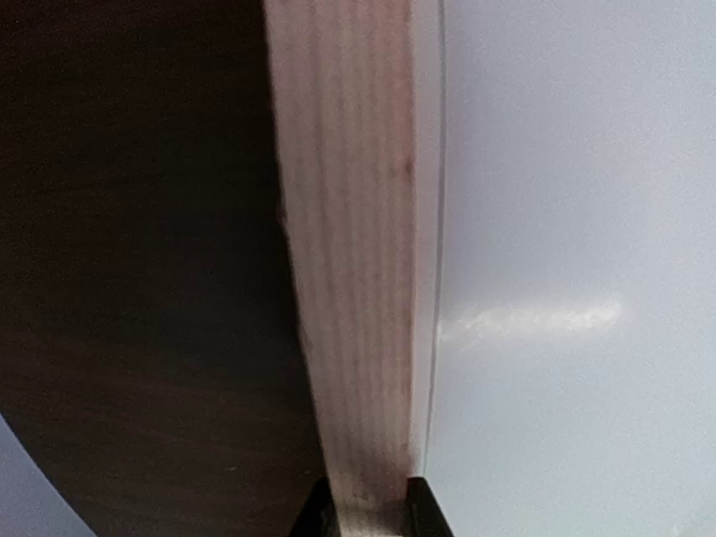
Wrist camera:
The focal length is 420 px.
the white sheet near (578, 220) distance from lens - 0.075 m
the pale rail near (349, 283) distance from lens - 0.056 m
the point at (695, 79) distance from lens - 0.060 m
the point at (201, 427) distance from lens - 0.112 m
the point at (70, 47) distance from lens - 0.063 m
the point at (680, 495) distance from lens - 0.128 m
